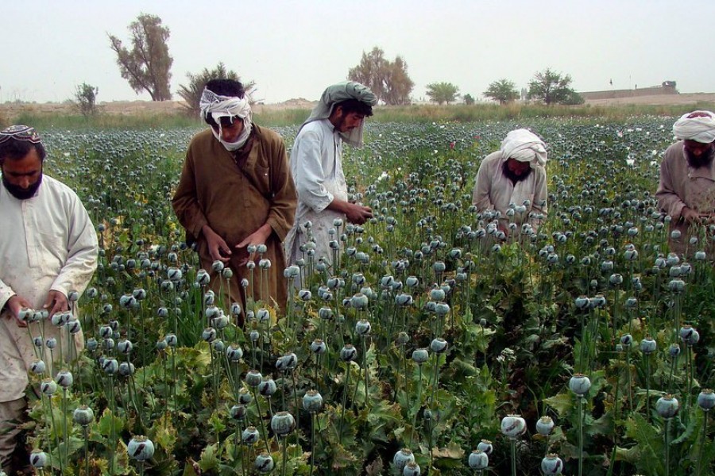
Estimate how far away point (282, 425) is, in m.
1.557
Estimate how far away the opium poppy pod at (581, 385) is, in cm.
169.4
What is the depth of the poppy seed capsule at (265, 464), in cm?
160.5
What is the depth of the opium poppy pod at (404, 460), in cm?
160.1
